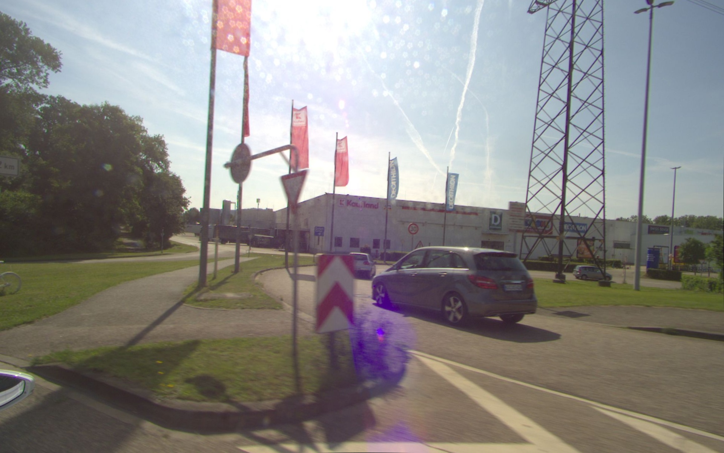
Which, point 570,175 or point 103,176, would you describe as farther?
point 103,176

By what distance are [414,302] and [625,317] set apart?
17.5ft

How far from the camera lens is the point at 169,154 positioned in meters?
54.2

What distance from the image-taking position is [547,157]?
1278 inches

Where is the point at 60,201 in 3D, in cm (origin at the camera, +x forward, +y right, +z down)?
(3780, -3087, -312)

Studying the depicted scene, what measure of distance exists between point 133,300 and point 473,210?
66.6 m

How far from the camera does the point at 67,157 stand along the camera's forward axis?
36659mm

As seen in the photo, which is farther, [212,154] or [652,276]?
[652,276]

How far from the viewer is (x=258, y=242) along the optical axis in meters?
79.1

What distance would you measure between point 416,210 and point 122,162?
145 ft

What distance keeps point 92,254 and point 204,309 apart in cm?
3722

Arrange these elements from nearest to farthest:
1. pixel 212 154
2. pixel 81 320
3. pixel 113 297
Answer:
pixel 81 320
pixel 113 297
pixel 212 154

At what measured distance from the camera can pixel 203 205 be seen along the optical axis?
441 inches

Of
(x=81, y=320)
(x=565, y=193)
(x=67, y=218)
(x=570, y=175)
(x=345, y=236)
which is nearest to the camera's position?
(x=81, y=320)

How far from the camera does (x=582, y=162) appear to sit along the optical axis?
110 ft

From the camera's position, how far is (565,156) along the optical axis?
100.0ft

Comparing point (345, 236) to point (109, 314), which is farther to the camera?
point (345, 236)

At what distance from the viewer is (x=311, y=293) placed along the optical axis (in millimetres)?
12284

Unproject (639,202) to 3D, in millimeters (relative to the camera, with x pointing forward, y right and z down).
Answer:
(19559, 14631, -1571)

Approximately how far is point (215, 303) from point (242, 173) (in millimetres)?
4053

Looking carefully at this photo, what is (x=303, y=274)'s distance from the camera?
21746 mm

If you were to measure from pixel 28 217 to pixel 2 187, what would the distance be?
986 cm

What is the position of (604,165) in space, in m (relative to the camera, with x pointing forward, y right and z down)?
(31.58, 20.66, -5.52)
